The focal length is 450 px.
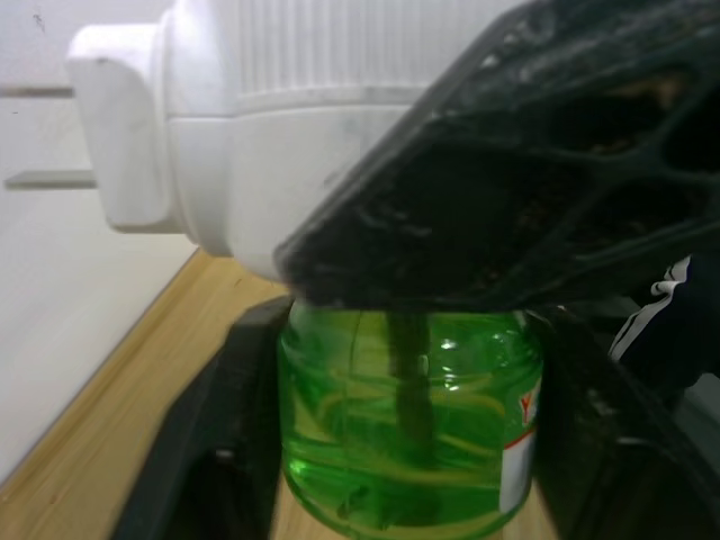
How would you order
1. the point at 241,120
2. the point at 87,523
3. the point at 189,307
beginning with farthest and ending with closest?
1. the point at 189,307
2. the point at 87,523
3. the point at 241,120

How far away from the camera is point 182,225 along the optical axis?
5.9 cm

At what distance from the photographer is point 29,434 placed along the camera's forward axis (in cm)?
21.5

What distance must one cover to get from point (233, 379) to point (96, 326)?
0.221 meters

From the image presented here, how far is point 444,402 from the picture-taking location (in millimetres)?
62

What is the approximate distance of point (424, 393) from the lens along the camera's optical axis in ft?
0.203

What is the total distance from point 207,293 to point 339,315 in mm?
268

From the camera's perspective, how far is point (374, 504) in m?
0.066

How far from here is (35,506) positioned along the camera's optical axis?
0.202 metres

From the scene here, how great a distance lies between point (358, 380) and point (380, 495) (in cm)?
1.8

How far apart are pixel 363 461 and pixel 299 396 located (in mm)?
13

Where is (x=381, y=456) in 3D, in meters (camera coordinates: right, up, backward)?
(0.004, -0.027, -0.064)

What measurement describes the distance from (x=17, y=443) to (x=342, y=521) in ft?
0.707

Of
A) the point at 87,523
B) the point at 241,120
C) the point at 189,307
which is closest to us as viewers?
the point at 241,120

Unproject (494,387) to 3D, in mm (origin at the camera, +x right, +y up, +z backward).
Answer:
(19, -16, -62)

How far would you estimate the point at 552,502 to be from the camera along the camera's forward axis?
0.219 feet

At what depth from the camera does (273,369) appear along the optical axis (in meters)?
0.071

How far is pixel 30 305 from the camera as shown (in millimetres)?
196

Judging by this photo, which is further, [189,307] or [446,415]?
[189,307]

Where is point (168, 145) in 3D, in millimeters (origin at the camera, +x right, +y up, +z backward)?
(-23, 15, -55)

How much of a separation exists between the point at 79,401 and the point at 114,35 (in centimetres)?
24.5

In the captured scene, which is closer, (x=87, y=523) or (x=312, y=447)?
(x=312, y=447)

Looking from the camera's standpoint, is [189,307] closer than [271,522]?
No
